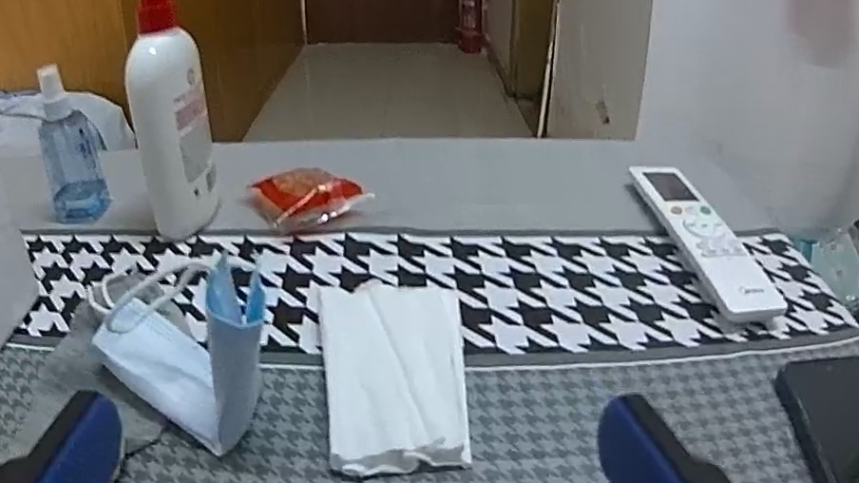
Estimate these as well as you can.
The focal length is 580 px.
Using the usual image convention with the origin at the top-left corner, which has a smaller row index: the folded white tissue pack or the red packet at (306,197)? the red packet
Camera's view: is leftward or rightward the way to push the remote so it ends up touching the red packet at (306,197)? leftward
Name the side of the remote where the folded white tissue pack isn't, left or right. right
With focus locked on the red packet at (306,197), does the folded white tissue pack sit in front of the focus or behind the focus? in front of the focus
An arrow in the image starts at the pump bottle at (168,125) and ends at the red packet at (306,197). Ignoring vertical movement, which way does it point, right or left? right
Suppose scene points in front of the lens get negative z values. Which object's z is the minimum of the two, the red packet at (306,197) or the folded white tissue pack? the red packet
